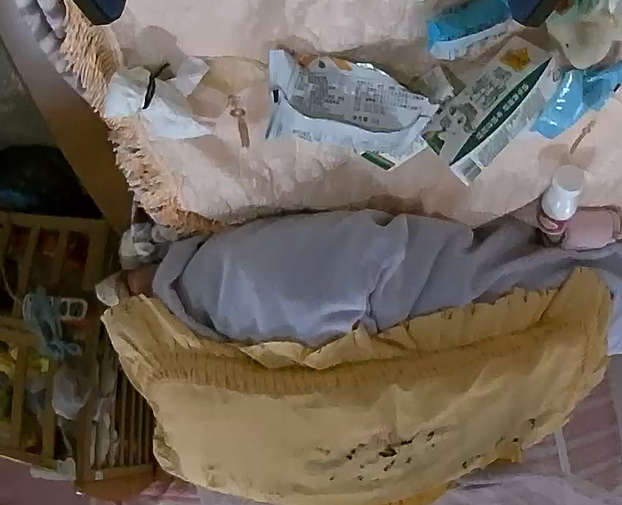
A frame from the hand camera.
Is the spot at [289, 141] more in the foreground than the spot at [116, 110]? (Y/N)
N
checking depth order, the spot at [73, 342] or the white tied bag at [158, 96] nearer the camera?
the white tied bag at [158, 96]
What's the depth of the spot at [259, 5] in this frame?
255 mm
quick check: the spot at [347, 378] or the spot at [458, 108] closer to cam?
the spot at [458, 108]
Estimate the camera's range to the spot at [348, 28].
286 mm
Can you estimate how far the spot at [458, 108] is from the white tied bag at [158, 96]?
226 mm
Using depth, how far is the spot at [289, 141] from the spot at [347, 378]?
258 mm
